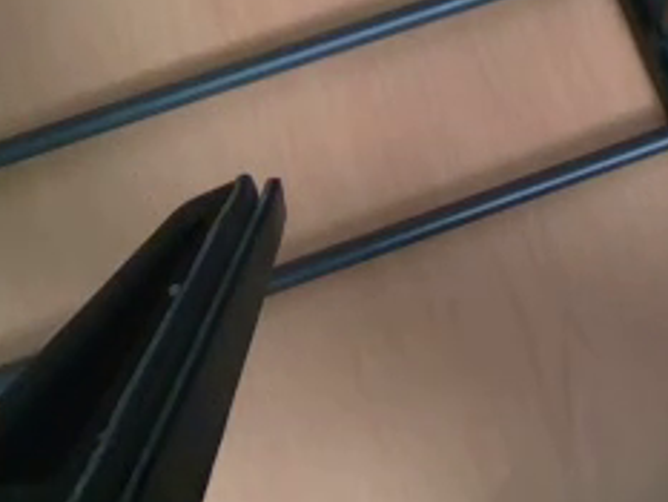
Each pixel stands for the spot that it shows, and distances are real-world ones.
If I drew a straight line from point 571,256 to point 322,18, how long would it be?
0.28 meters
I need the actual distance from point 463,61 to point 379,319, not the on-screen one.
0.22 meters
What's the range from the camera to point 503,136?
0.73 meters
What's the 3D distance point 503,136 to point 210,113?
0.23 meters
